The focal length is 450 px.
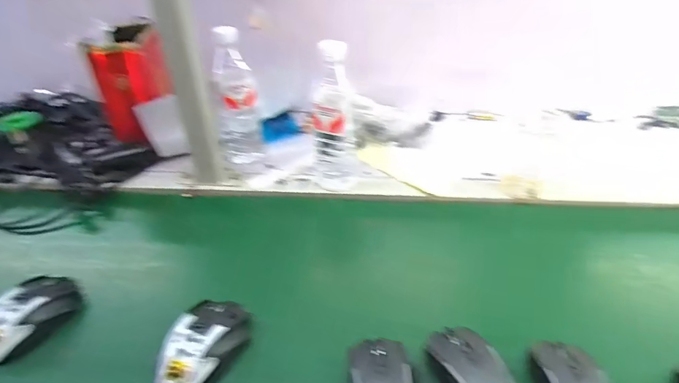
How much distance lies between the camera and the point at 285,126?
872 mm

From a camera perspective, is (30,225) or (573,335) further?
(573,335)

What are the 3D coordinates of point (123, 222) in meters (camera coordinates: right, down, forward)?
(-0.348, 0.050, 0.722)

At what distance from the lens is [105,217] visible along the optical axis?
27.85 inches

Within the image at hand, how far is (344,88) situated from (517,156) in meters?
0.359

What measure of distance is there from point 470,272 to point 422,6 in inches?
20.10

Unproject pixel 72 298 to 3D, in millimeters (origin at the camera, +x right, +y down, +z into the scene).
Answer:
(-330, 132, 555)

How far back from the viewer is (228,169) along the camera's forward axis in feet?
2.510

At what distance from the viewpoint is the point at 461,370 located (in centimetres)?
42.6

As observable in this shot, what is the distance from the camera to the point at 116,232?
2.325 feet

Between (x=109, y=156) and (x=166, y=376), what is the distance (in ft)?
1.669

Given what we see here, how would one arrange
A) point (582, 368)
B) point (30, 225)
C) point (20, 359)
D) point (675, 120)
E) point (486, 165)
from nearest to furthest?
1. point (582, 368)
2. point (20, 359)
3. point (30, 225)
4. point (486, 165)
5. point (675, 120)

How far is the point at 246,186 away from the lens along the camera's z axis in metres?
0.744

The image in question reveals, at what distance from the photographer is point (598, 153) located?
797mm

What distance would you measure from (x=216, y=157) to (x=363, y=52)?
0.346m

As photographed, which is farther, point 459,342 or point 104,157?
point 104,157

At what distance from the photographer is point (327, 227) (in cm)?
73.9

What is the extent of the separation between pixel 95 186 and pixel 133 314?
0.229 metres

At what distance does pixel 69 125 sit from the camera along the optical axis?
2.791 ft

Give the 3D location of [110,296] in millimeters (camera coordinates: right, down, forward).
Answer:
(-290, 133, 568)

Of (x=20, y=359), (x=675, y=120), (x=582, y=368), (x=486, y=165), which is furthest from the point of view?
(x=675, y=120)

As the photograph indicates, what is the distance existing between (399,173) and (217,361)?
0.417 m
